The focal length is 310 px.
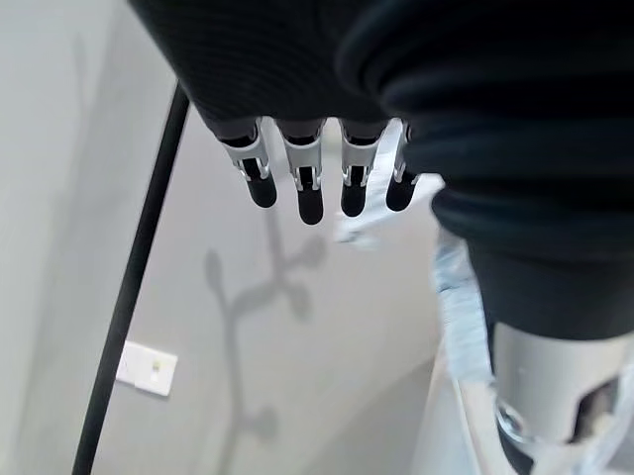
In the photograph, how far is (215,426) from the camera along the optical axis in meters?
0.620

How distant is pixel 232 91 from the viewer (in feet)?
0.246

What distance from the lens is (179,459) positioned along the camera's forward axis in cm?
63.7

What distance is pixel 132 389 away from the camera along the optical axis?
645mm

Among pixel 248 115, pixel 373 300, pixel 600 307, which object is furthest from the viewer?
pixel 373 300

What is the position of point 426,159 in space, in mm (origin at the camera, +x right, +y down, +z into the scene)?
(21, -20, 65)

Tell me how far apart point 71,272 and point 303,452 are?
56.7 cm

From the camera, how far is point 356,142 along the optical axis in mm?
150

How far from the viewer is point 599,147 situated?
48 mm

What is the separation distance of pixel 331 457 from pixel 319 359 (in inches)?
7.40

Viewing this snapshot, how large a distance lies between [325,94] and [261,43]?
1.8cm

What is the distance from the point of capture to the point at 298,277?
58.5 centimetres

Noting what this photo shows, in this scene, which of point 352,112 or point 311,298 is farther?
point 311,298

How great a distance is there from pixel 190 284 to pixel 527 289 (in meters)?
0.632

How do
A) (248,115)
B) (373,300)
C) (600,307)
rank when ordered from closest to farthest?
(600,307) → (248,115) → (373,300)

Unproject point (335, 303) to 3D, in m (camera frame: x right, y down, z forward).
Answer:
(0.021, 0.090, 0.578)

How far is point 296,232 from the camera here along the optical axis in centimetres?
58.1

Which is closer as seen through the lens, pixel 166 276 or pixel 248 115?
pixel 248 115

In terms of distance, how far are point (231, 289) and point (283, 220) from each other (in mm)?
171

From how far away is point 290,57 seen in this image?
0.064m

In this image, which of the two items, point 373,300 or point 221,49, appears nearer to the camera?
point 221,49

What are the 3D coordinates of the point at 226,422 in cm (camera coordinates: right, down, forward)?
(-19.3, 33.1, 61.6)

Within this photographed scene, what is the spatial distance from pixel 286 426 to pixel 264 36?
2.159ft
